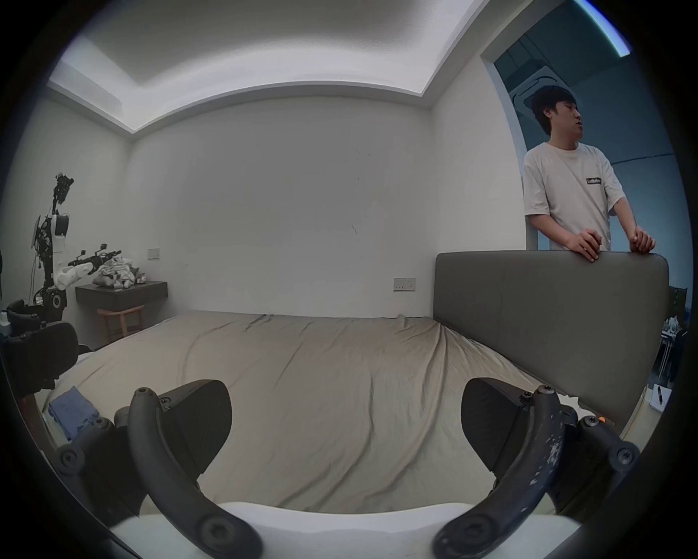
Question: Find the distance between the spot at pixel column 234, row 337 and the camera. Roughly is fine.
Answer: About 98 cm from the camera.

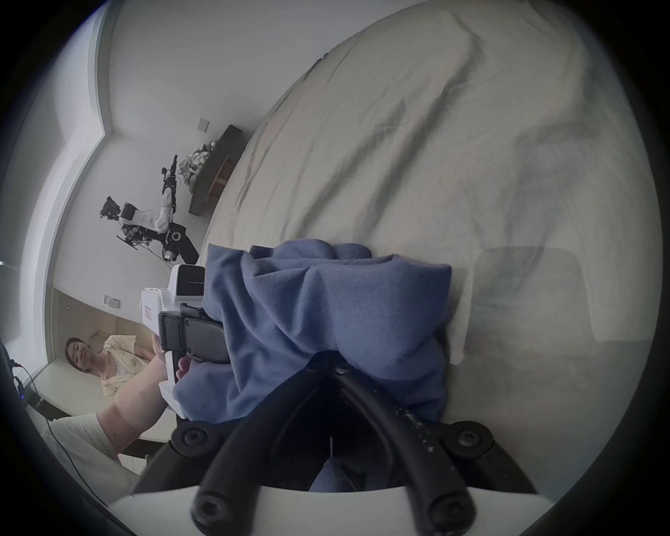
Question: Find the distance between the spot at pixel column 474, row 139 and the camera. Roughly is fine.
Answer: About 7 cm from the camera.

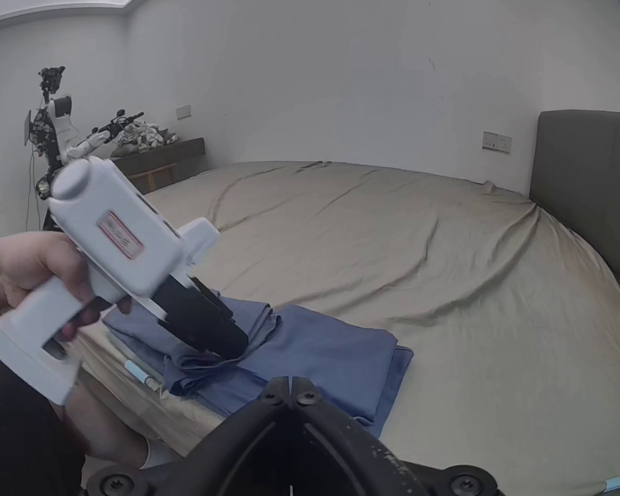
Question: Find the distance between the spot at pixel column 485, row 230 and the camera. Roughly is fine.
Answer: About 62 cm from the camera.

